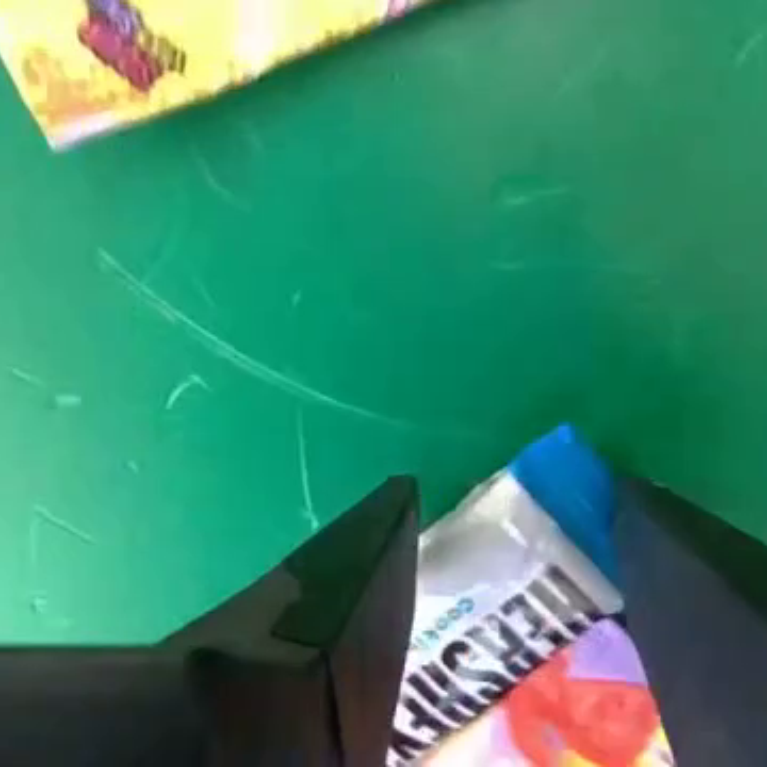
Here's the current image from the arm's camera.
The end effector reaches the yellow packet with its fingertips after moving 6 centimeters to the left, 7 centimeters up and 1 centimeter forward.
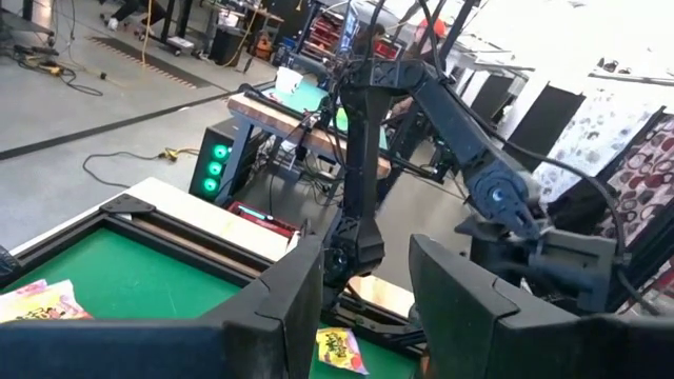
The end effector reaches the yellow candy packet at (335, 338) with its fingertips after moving 2 centimeters to the left, 32 centimeters down and 30 centimeters forward.
